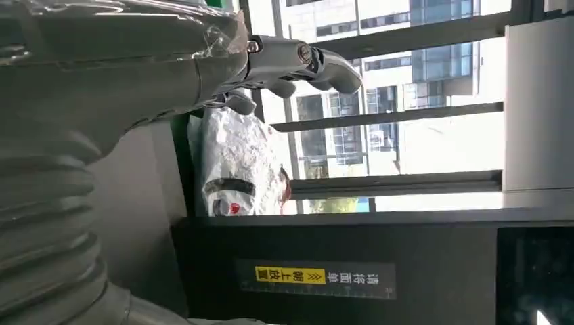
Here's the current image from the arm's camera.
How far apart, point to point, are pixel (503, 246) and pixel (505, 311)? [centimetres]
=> 6.4 centimetres
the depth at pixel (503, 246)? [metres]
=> 0.269 metres
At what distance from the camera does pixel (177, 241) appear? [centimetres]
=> 34.6 centimetres
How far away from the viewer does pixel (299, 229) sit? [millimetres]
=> 310 millimetres
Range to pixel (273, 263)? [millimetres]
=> 321 millimetres
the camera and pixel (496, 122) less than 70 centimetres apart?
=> no
